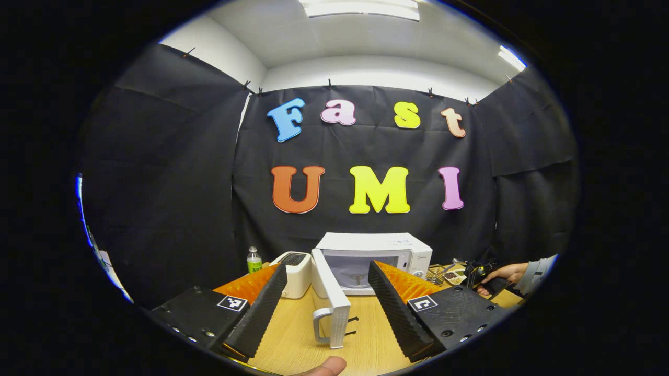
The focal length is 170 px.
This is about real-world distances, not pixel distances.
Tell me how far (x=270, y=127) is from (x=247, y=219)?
665mm

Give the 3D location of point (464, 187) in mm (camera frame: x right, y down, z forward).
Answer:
(814, -20, 790)

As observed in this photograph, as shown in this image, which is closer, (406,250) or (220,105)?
(406,250)

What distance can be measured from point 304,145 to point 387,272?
2.958 feet

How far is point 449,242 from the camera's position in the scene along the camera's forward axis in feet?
2.492

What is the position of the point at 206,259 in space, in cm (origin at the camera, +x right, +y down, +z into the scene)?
(-65.8, 41.0, 62.1)

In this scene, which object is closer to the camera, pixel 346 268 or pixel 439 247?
pixel 346 268

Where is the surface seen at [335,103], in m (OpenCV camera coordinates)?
(0.020, -0.638, 0.939)

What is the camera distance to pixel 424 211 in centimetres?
81.0

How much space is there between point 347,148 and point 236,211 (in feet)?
2.481

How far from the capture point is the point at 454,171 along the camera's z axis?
0.806 metres

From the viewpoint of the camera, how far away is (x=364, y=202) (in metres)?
0.854

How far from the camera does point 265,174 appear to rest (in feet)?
2.945

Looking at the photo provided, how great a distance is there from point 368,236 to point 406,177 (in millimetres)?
435

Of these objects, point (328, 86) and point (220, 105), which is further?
point (328, 86)

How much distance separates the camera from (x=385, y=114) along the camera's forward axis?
909mm

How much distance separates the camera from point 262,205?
0.869 m

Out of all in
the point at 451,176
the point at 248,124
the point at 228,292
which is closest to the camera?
the point at 228,292

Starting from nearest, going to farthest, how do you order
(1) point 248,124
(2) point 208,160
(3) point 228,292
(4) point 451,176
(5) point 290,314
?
1. (3) point 228,292
2. (5) point 290,314
3. (2) point 208,160
4. (4) point 451,176
5. (1) point 248,124

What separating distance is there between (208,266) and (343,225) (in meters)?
0.794

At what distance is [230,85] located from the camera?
29.23 inches

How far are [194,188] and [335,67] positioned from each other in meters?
1.497

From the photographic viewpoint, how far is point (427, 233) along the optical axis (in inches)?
31.05
